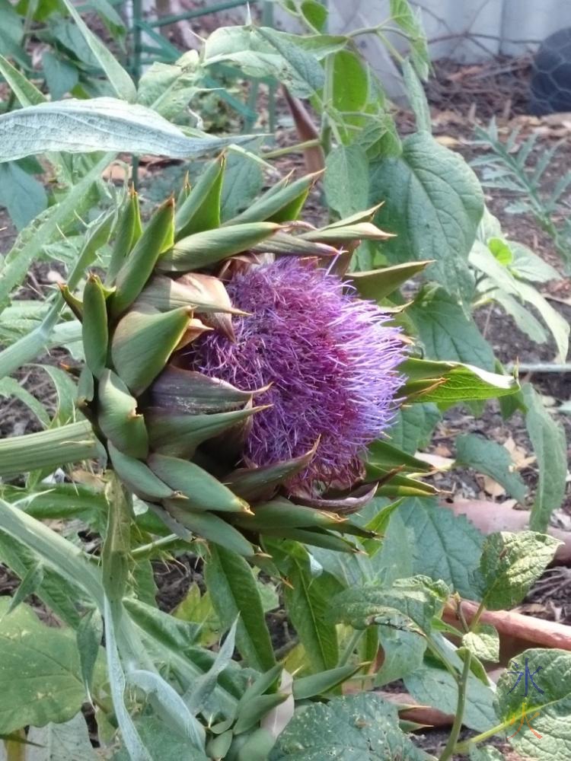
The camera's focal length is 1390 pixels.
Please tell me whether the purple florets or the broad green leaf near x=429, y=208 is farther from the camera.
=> broad green leaf
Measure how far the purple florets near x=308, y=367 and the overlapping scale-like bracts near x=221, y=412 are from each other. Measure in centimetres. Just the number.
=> 4.1
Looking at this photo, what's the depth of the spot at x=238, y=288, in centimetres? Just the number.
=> 44.7
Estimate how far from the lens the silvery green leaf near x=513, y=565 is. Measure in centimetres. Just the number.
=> 45.5
